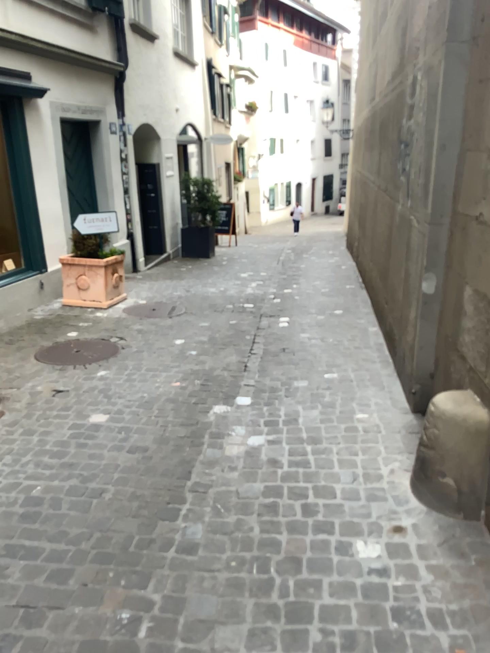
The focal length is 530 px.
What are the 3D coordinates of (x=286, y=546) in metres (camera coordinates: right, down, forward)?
(0.17, 0.91, 2.14)

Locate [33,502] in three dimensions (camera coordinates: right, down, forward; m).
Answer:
(-0.96, 0.83, 2.43)

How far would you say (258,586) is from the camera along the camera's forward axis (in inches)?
76.3

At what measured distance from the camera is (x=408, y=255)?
11.5 ft

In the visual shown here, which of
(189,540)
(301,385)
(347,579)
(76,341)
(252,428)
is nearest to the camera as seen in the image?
(347,579)

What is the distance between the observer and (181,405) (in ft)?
11.4

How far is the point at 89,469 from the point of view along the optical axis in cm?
270

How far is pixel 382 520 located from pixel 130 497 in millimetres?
1136

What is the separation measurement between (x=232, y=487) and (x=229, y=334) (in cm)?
245

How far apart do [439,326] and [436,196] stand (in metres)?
0.74

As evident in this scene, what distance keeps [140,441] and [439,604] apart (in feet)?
5.69

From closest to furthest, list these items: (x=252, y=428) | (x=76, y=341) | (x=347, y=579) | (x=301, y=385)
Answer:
1. (x=347, y=579)
2. (x=252, y=428)
3. (x=301, y=385)
4. (x=76, y=341)

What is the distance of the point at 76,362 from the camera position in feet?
13.9

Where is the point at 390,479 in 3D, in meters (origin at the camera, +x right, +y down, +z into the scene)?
(0.70, 0.77, 2.56)

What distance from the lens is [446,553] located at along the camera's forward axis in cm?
207

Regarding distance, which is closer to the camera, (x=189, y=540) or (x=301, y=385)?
(x=189, y=540)

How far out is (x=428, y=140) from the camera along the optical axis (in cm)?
317

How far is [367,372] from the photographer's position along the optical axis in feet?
12.8

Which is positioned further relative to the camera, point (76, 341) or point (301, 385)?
point (76, 341)

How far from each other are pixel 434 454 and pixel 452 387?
598mm

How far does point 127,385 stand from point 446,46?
2870 millimetres

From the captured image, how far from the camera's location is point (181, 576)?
1994 mm
